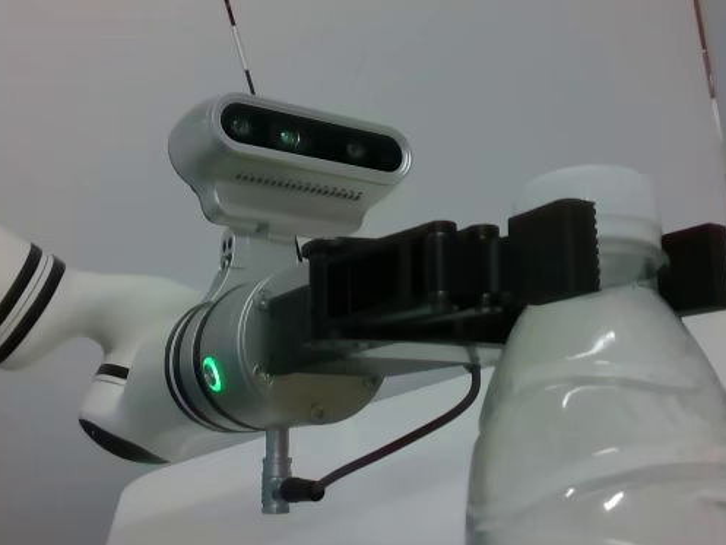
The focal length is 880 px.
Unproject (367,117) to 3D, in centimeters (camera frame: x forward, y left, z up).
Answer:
(76.1, -0.4, 13.3)

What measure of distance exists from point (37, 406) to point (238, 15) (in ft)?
1.228

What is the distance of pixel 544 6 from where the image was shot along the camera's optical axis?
75.9 centimetres

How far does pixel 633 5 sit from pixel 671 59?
0.195ft

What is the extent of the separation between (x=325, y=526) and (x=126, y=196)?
0.333m

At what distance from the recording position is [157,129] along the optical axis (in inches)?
29.23

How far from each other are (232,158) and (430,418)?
0.463 m

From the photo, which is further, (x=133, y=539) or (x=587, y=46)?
(x=587, y=46)

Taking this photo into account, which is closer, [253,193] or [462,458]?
[253,193]

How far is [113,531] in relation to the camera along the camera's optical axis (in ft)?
2.191

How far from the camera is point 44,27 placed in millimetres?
717

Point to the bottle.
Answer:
(623, 458)

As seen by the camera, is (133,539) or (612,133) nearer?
(133,539)

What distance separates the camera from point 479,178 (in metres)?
0.783

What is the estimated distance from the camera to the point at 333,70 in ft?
2.457

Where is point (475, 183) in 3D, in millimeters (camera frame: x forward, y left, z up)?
(783, -100, 79)

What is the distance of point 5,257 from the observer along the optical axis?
0.395 meters

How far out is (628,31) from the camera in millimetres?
772
